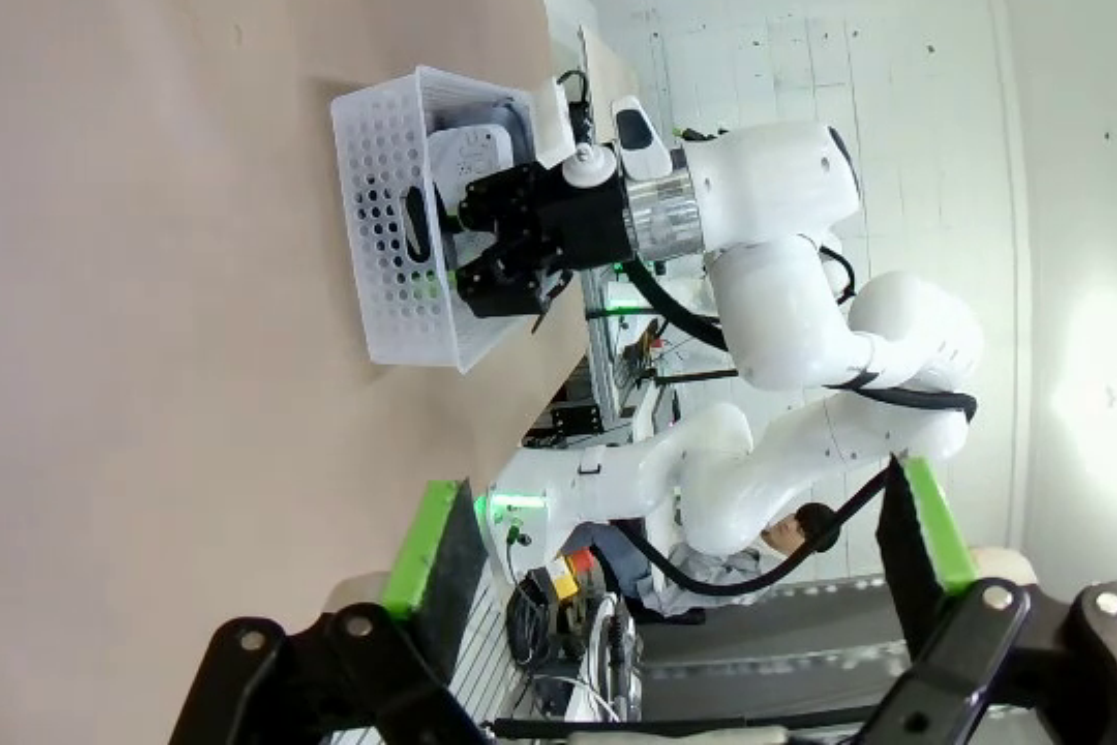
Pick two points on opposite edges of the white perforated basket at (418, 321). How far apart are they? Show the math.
Real size ≈ 21.3 cm
Opposite edges: (425, 364), (431, 68)
Size in the image = √((431 − 425)² + (364 − 68)²) = 296 px
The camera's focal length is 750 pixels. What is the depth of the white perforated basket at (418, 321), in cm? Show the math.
Depth = focal length × real size / size in the image = 750 × 21.3 / 296 = 54.0 cm
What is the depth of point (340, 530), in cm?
46.2
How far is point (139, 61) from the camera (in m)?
0.305
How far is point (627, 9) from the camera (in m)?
4.091
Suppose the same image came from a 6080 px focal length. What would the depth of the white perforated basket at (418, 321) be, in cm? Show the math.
Depth = focal length × real size / size in the image = 6080 × 21.3 / 296 = 437.5 cm
